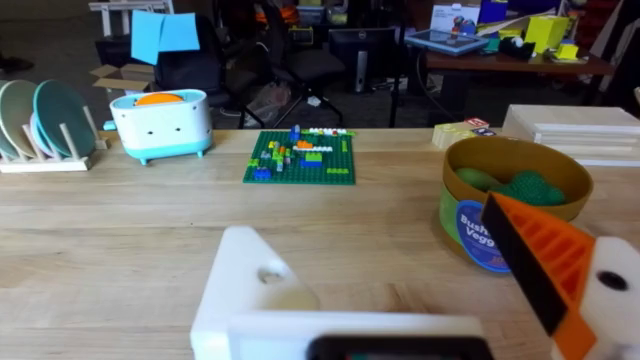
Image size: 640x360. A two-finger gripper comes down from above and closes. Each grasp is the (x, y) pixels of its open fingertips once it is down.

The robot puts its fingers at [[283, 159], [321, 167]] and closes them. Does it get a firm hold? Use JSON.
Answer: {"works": false, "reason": "slips"}

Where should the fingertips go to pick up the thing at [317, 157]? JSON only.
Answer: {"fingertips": [[291, 159], [330, 166]]}

